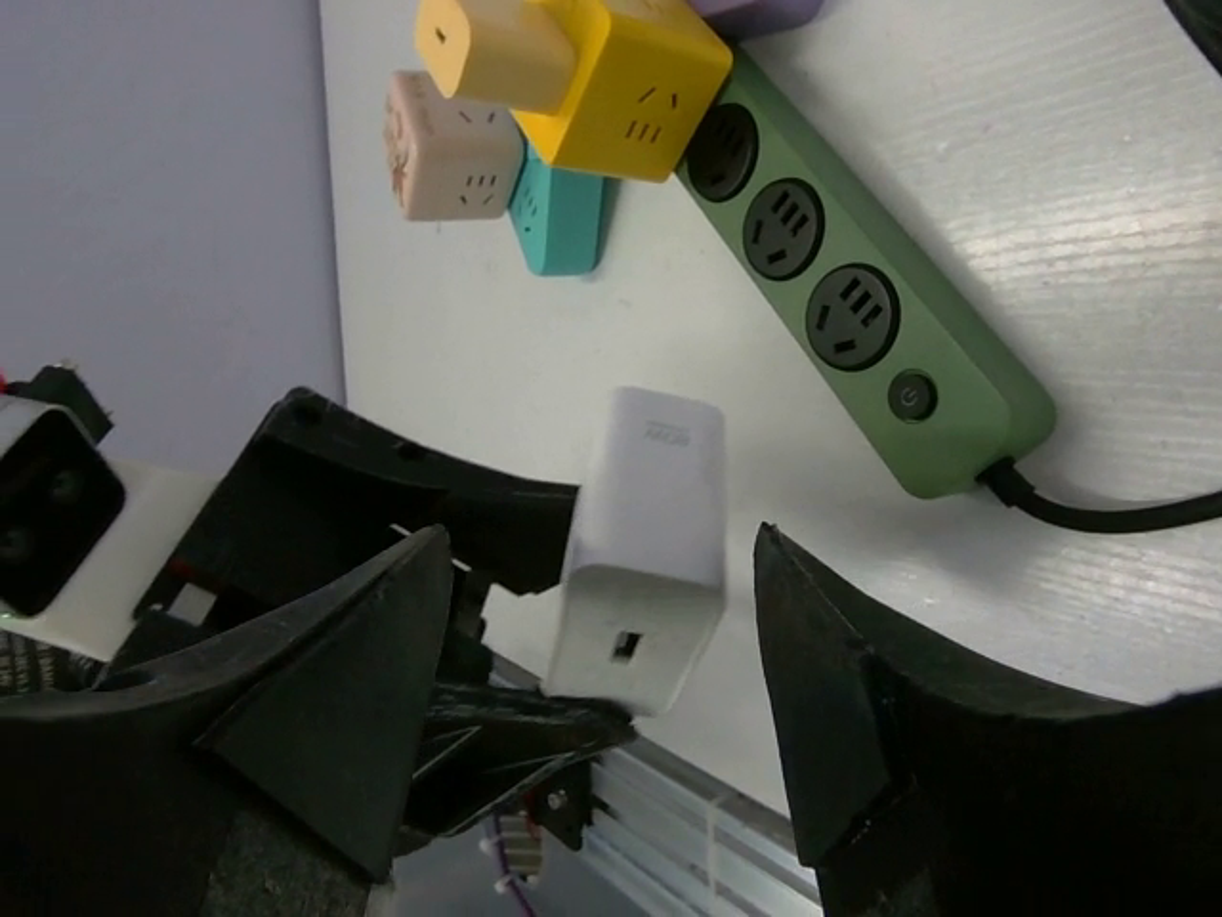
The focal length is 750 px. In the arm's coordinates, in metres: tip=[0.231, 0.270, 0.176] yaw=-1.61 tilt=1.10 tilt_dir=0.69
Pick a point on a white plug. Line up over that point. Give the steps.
White plug: at (646, 539)
Spot straight below the gripper: (603, 547)
Offset right in the image ≈ 0.003 m
Offset up in the image ≈ 0.001 m
Image right, in the arm's axes = (cos(yaw), sin(yaw)) = (cos(-1.61), sin(-1.61)) = (-0.039, -0.999)
Image up, in the arm's axes = (-sin(yaw), cos(yaw)) = (0.999, -0.039)
Move = offset right · image right + offset up · image up = 0.003 · (-0.039, -0.999) + 0.001 · (0.999, -0.039) = (0.001, -0.003) m
Goal = tip + move = (0.231, 0.270) + (0.001, -0.003) = (0.232, 0.267) m
Length of the move = √(0.001² + (-0.003)²) = 0.003 m
Lined up before the move (within 0.02 m)? 0.003 < 0.02, so yes
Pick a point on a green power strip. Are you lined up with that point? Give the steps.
Green power strip: at (940, 396)
Spot straight below the gripper: (603, 547)
Offset right in the image ≈ -0.010 m (as if seen from straight overhead; perspective puts the point's pixel right of the landing spot)
Offset up in the image ≈ 0.024 m
Image right, in the arm's axes = (cos(yaw), sin(yaw)) = (cos(-1.61), sin(-1.61)) = (-0.039, -0.999)
Image up, in the arm's axes = (-sin(yaw), cos(yaw)) = (0.999, -0.039)
Move = offset right · image right + offset up · image up = -0.010 · (-0.039, -0.999) + 0.024 · (0.999, -0.039) = (0.024, 0.009) m
Goal = tip + move = (0.231, 0.270) + (0.024, 0.009) = (0.255, 0.279) m
Length of the move = √(0.024² + 0.009²) = 0.026 m
Lined up (within 0.02 m)? 0.026 ≥ 0.02, so no
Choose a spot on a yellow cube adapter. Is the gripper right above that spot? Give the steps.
Yellow cube adapter: at (608, 85)
Spot straight below the gripper: (603, 547)
Offset right in the image ≈ -0.108 m
Offset up in the image ≈ 0.130 m
Image right, in the arm's axes = (cos(yaw), sin(yaw)) = (cos(-1.61), sin(-1.61)) = (-0.039, -0.999)
Image up, in the arm's axes = (-sin(yaw), cos(yaw)) = (0.999, -0.039)
Move = offset right · image right + offset up · image up = -0.108 · (-0.039, -0.999) + 0.130 · (0.999, -0.039) = (0.134, 0.103) m
Goal = tip + move = (0.231, 0.270) + (0.134, 0.103) = (0.365, 0.373) m
Length of the move = √(0.134² + 0.103²) = 0.169 m
Lined up (within 0.02 m)? 0.169 ≥ 0.02, so no
